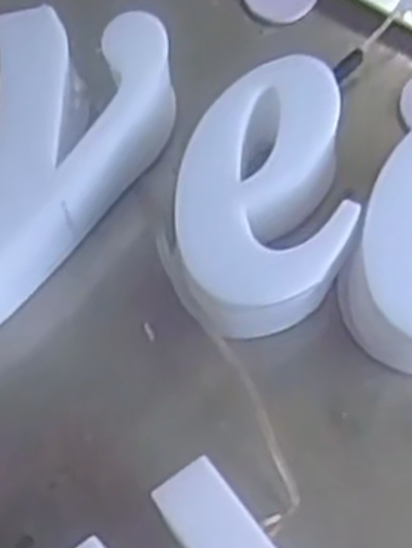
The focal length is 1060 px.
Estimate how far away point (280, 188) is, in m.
0.365
